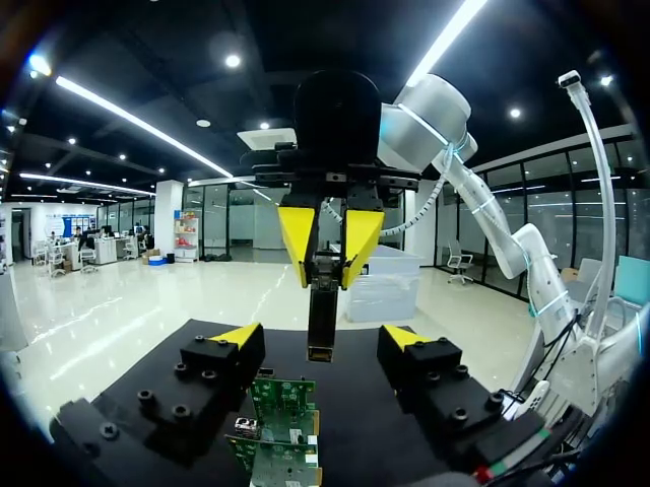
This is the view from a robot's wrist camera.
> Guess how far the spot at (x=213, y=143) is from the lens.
Roughly 3380 mm.
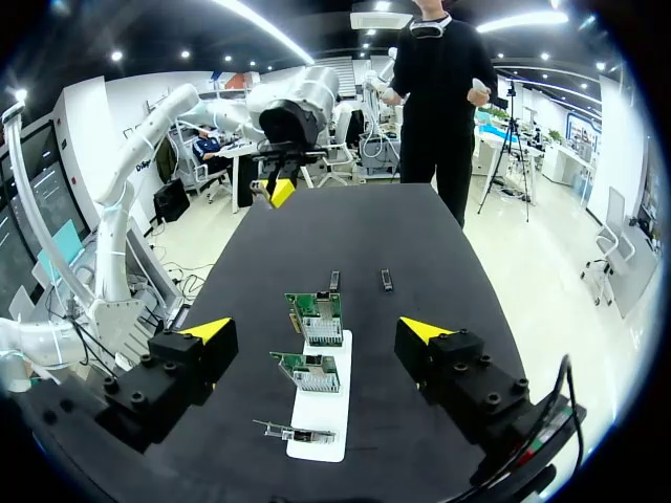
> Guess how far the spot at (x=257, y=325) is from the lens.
Roughly 397 mm.
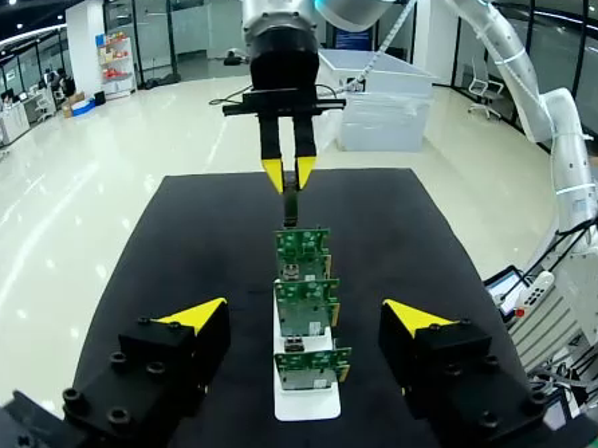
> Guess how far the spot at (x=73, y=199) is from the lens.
Roughly 1986 mm.
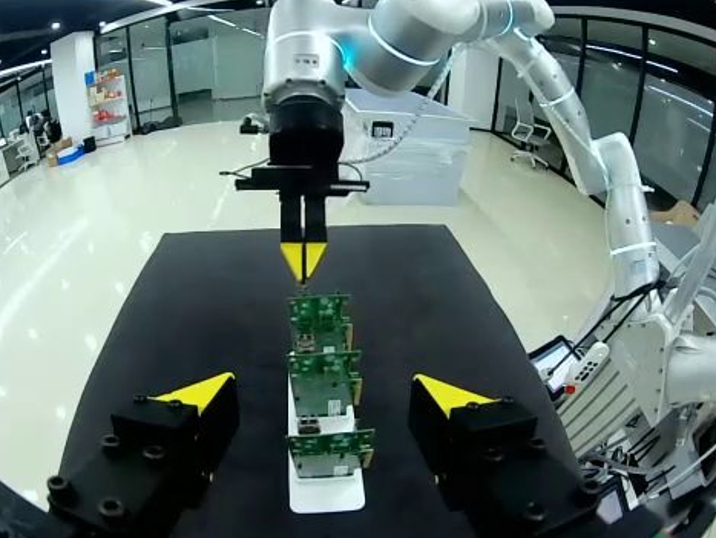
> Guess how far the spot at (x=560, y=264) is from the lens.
Roughly 2123 mm.
